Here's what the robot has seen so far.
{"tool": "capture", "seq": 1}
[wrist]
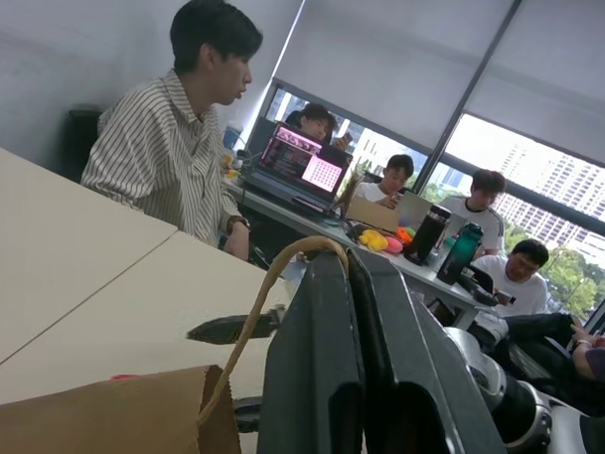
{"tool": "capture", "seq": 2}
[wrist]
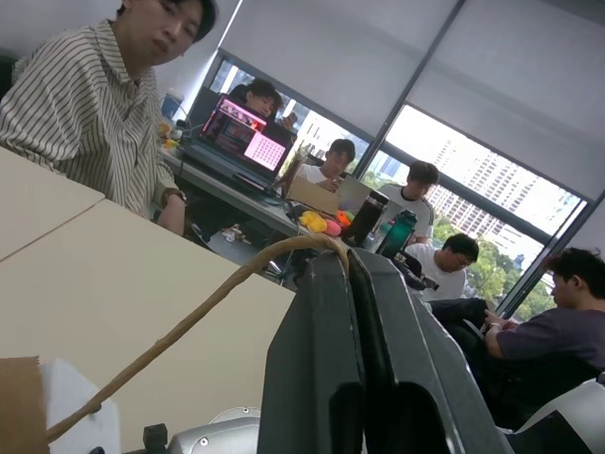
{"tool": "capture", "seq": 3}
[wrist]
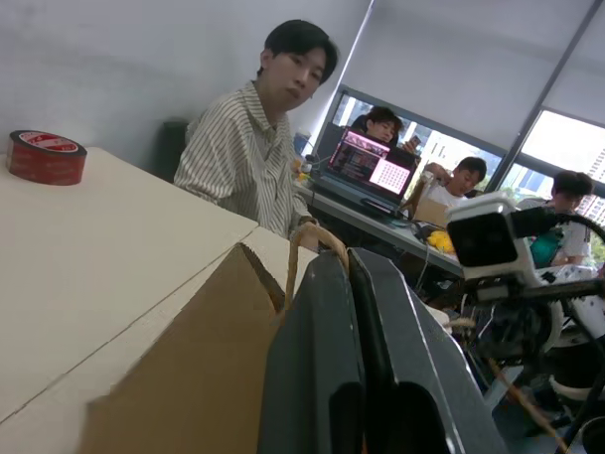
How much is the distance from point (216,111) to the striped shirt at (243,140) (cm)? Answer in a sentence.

I'd say 9.0 centimeters.

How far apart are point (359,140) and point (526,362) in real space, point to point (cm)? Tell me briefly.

approx 118.0 centimeters

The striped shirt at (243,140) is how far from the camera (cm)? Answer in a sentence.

The camera is 91.0 centimeters from the striped shirt at (243,140).

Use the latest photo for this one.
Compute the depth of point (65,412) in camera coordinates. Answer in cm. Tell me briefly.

26.9 centimeters or so.

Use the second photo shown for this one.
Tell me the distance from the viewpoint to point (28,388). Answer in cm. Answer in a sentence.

Point (28,388) sits about 13.9 centimeters away.

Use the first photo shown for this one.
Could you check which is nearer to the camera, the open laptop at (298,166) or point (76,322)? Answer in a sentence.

The closer one is point (76,322).

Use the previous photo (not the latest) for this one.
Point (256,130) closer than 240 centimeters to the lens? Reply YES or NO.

YES

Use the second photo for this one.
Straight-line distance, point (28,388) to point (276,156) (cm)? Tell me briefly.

Around 129.1 centimeters.

